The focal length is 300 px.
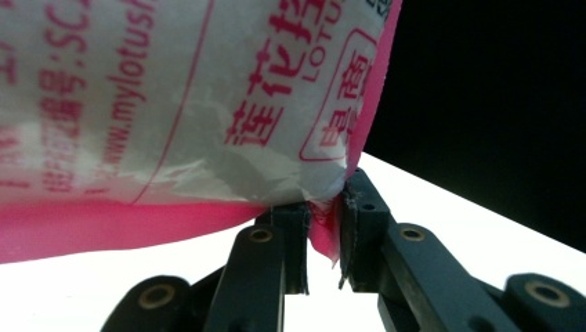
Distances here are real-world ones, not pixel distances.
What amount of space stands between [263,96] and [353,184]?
4.4 centimetres

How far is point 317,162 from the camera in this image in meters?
0.073

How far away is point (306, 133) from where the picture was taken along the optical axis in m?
0.067

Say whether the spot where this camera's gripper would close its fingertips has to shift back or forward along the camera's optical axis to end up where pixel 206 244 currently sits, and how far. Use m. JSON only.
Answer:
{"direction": "forward", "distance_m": 0.085}

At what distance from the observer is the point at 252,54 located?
5.0cm

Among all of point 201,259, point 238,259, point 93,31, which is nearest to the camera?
point 93,31

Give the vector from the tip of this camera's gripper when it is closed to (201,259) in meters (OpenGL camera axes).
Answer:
(-0.067, -0.051, -0.074)

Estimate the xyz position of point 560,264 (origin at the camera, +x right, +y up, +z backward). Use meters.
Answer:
(0.209, -0.077, -0.232)

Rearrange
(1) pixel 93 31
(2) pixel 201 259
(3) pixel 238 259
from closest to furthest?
(1) pixel 93 31 < (3) pixel 238 259 < (2) pixel 201 259

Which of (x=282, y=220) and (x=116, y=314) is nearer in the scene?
(x=116, y=314)

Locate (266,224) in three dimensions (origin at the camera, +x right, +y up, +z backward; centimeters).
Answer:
(-0.7, -1.5, -7.7)

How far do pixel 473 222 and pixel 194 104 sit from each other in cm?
28.8

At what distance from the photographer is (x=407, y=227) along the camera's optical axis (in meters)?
0.074

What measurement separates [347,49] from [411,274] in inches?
1.81

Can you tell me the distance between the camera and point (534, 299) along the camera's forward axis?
53 mm

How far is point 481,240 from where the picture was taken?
24.7 centimetres

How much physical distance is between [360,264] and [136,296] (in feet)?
0.171

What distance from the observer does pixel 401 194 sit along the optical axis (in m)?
0.293

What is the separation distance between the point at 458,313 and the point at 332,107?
45 millimetres

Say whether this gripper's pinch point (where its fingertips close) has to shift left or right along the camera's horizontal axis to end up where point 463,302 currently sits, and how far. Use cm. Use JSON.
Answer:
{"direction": "right", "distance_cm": 1.9}

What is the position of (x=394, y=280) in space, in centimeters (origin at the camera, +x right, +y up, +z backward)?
(2.4, -2.7, -7.0)

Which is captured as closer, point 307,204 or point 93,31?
point 93,31

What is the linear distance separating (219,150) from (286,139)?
1.5cm

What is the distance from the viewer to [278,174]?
0.071 m

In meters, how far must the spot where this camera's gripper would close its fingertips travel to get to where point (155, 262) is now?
0.124

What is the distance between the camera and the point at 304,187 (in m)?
0.077

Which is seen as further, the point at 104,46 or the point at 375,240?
the point at 375,240
